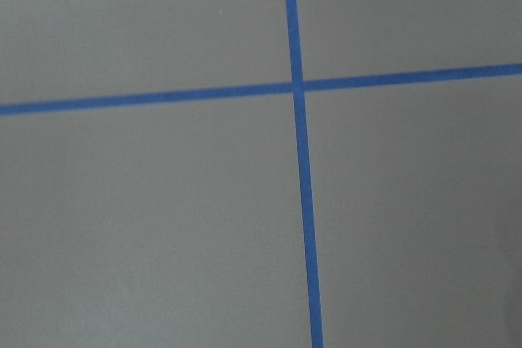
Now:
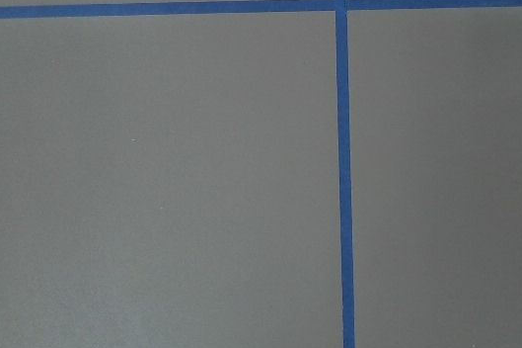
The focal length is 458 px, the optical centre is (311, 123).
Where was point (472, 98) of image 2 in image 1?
[428, 168]
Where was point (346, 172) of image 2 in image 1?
[312, 245]
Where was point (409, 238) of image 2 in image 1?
[376, 307]
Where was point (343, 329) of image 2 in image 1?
out of view
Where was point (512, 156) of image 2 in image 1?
[471, 223]
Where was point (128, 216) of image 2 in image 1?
[110, 295]
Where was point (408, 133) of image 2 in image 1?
[368, 206]
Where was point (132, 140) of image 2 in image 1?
[111, 224]
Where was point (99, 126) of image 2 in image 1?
[80, 212]
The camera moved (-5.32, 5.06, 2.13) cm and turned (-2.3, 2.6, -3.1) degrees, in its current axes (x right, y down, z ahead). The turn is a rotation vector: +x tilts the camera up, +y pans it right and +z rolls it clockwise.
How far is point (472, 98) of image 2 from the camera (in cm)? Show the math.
Same point in image 1: (428, 168)
Lens distortion: small
Corrected for the turn = (428, 168) rotated by (2.3, -2.6, 3.1) degrees = (404, 155)
Disparity in x = 404 − 472 = -68 px
Pixels from centre = 404 − 311 = 93 px
Depth = (focal length × move right − pixels from centre × move ahead) / disparity = (458 × (-5.32) − 93 × 2.13) / (-68) = (-2436.56 − 198.09) / (-68) = -2634.65 / (-68) = 38.7 cm
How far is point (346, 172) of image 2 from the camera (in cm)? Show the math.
Same point in image 1: (312, 245)
Lens distortion: small
Corrected for the turn = (312, 245) rotated by (2.3, -2.6, 3.1) degrees = (285, 225)
Disparity in x = 285 − 346 = -61 px
Pixels from centre = 285 − 311 = -26 px
Depth = (focal length × move right − pixels from centre × move ahead) / disparity = (458 × (-5.32) − (-26) × 2.13) / (-61) = (-2436.56 − (-55.38)) / (-61) = -2381.18 / (-61) = 39.0 cm
